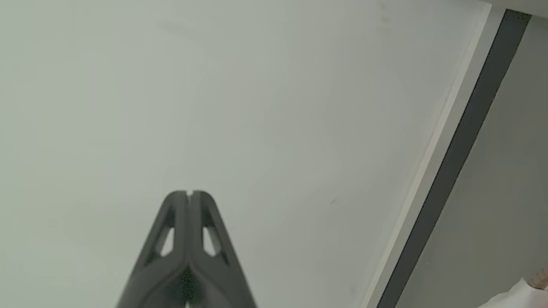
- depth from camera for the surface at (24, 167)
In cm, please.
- About 53.6 cm
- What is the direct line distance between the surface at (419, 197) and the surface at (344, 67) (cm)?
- About 27.4 cm
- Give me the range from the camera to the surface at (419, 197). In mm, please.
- About 725 mm
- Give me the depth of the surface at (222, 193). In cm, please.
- About 63.7 cm
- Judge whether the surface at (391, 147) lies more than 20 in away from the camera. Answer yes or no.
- Yes
